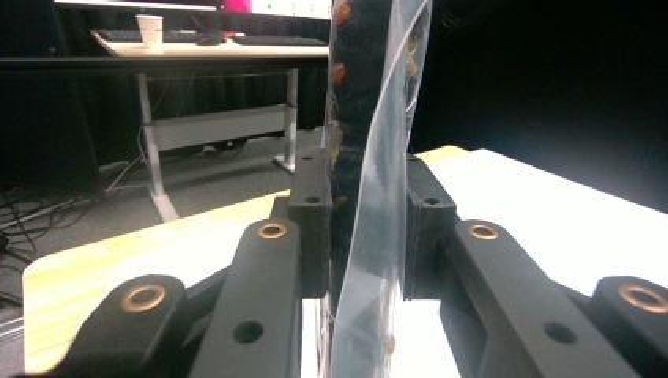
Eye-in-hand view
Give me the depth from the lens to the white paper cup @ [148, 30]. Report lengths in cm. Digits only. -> 109.1
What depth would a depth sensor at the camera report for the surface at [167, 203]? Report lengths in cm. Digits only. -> 160.9
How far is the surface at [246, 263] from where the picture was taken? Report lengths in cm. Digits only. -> 6.6
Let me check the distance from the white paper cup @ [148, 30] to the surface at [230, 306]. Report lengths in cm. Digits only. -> 129.9
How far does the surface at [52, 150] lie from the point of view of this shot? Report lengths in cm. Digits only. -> 137.4
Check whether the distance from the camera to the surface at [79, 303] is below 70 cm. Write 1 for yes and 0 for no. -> 1
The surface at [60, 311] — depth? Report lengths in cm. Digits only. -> 31.5
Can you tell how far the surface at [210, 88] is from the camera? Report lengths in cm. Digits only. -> 201.1
